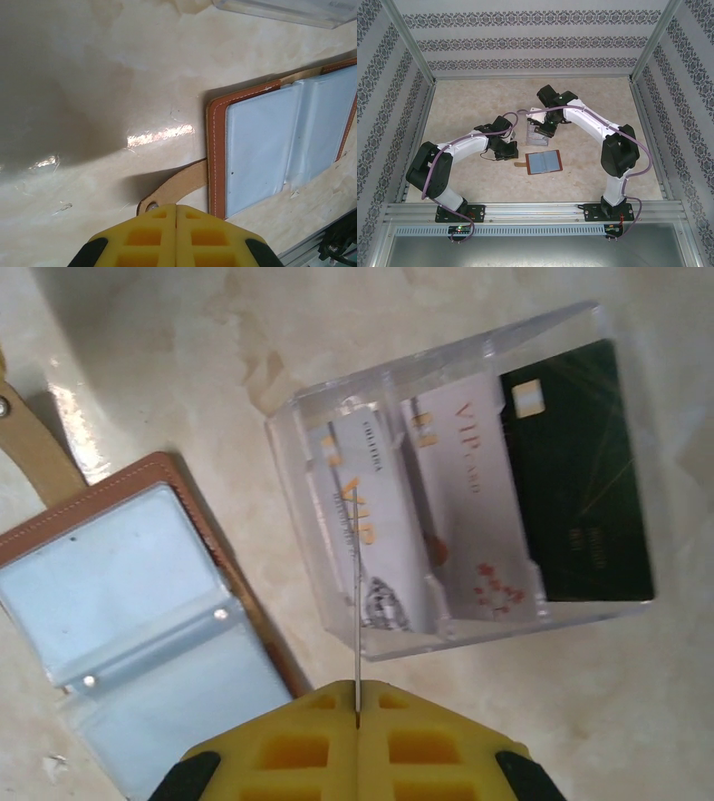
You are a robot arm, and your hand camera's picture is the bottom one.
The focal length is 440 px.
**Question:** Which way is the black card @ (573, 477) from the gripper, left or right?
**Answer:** Right, judging by the image.

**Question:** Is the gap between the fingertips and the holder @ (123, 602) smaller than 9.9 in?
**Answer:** Yes

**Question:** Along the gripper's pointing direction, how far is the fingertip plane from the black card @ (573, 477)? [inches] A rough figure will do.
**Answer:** 3 in along the approach axis.

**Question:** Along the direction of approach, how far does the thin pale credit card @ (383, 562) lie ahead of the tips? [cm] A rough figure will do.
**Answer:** 8 cm more.

